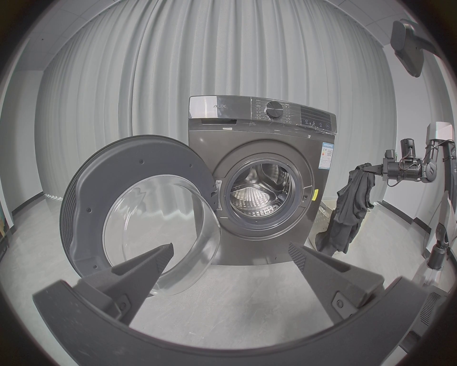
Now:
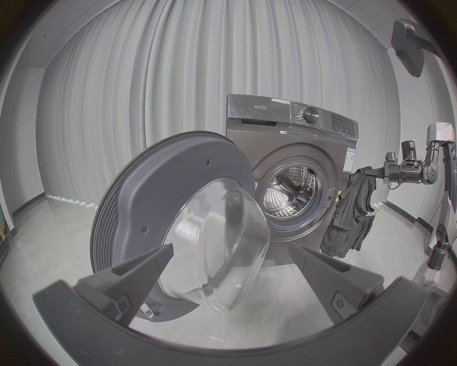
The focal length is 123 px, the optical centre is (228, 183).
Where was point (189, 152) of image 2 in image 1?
[121, 154]
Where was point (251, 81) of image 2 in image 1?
[232, 82]
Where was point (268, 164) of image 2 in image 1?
[231, 162]
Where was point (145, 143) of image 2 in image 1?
hidden
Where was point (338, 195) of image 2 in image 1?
[316, 194]
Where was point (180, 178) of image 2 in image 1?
[114, 174]
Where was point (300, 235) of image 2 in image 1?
[275, 235]
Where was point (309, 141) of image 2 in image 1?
[274, 137]
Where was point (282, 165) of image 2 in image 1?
[246, 162]
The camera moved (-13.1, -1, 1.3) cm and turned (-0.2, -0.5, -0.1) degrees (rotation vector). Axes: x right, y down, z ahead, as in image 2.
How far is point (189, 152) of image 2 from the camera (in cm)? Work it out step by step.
In image 1: (121, 154)
Lens distortion: too large to triangulate
Depth by eye ≈ 15.9 cm
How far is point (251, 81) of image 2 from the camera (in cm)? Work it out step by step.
In image 1: (232, 82)
Lens distortion: too large to triangulate
Depth by eye ≈ 73.1 cm
